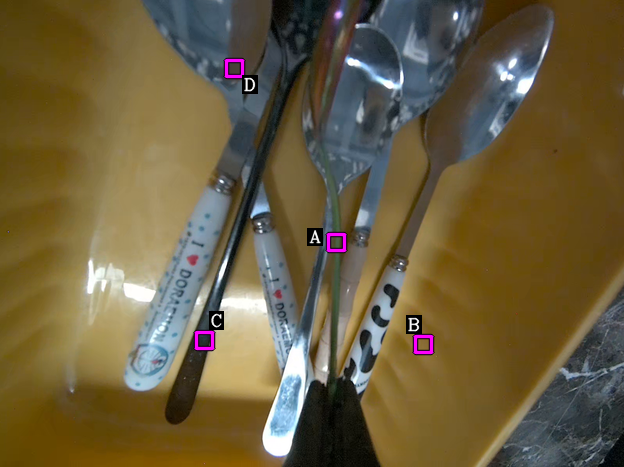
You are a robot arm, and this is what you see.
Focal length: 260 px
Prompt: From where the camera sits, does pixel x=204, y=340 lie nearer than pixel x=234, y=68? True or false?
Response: false

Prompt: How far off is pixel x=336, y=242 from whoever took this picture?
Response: Close to 0.101 metres.

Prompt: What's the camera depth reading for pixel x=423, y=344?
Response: About 0.120 metres from the camera.

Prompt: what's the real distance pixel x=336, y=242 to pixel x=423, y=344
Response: That's roughly 0.066 metres.

